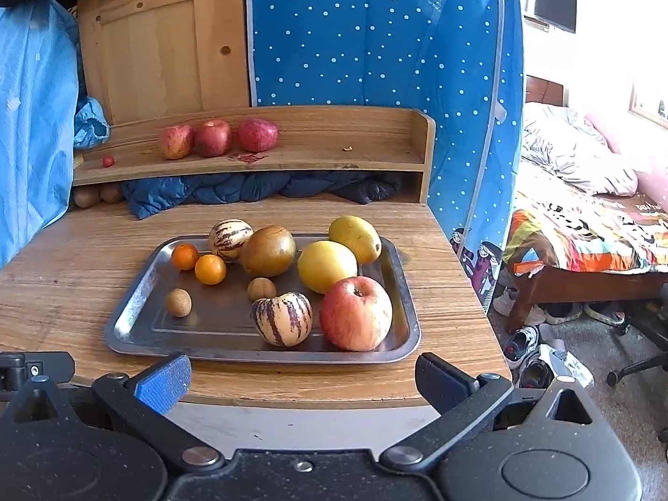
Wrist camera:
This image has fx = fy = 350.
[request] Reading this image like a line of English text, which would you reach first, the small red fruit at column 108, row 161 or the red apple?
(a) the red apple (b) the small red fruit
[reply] (b)
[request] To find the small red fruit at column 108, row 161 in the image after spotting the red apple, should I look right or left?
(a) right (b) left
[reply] (b)
